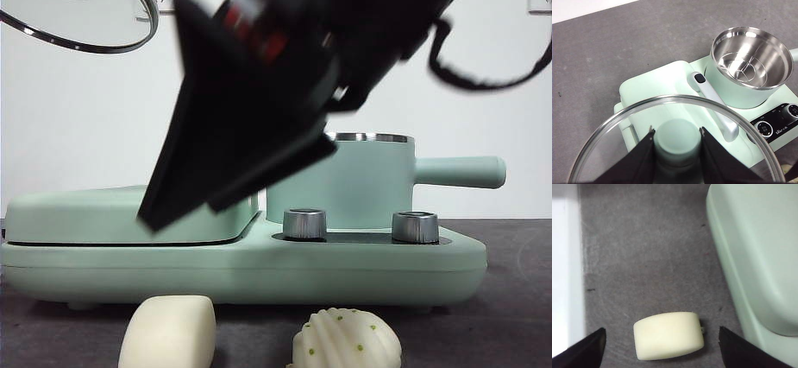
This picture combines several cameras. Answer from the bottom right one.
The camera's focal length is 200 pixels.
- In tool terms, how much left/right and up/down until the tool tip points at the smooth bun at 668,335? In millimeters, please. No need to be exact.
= right by 4, then down by 26
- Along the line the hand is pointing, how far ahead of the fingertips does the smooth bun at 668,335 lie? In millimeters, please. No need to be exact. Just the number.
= 35
